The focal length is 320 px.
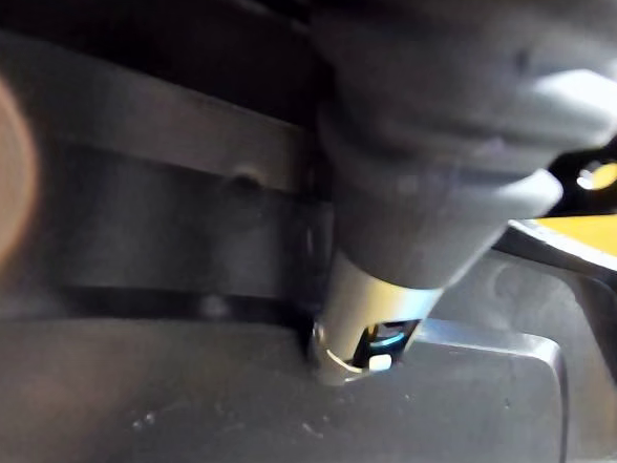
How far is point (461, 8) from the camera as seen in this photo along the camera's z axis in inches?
3.15

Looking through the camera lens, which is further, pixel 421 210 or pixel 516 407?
pixel 516 407

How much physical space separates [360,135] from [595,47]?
0.053 m

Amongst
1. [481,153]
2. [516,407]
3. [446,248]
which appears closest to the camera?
[446,248]

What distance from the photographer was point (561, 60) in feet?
0.284

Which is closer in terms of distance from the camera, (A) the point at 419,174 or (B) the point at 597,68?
(B) the point at 597,68

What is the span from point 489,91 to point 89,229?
0.450ft

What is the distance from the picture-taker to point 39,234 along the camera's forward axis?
0.356 feet

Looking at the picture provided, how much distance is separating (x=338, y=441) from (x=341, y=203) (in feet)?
0.342

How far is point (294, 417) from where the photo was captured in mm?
125

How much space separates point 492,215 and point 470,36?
0.180ft

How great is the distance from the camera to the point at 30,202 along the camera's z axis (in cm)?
10.5

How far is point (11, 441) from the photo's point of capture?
10.4cm

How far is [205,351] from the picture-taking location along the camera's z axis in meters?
0.119

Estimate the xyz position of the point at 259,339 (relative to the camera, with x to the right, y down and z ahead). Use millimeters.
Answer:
(-19, 42, 123)

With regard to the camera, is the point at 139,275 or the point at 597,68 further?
the point at 139,275

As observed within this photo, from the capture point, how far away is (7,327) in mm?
100

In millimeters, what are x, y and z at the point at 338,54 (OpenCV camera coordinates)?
(9, -51, 91)

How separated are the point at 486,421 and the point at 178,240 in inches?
6.75

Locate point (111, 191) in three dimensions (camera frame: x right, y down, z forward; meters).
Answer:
(-0.070, -0.014, 0.118)

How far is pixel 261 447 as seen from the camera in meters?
0.128

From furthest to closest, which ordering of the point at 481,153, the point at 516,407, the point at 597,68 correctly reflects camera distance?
1. the point at 516,407
2. the point at 481,153
3. the point at 597,68

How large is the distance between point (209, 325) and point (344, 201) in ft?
0.241
